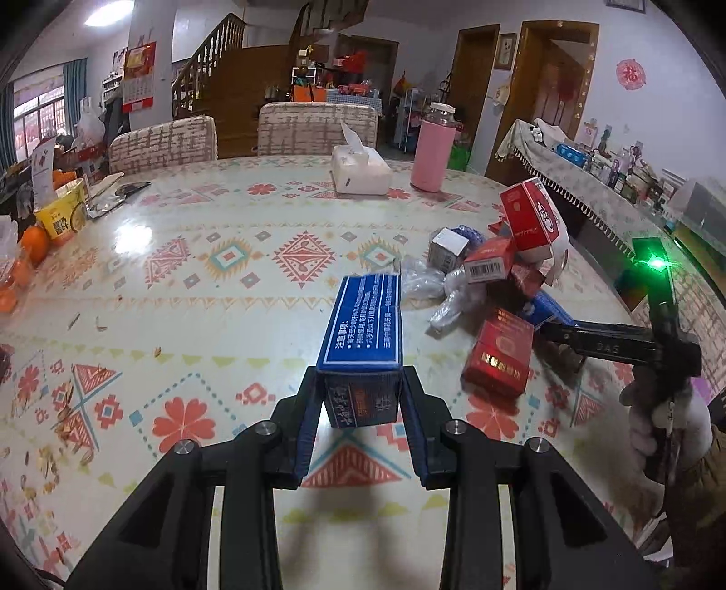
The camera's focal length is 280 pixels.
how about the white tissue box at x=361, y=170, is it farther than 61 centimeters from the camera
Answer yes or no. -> no
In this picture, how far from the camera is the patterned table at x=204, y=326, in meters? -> 0.231 meters
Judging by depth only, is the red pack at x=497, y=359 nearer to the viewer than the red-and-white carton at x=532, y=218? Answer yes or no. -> yes
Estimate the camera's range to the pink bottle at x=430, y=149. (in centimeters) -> 46.6 centimeters
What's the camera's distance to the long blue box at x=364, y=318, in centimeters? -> 12.7 centimeters
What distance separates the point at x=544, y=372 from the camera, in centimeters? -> 23.7 centimeters
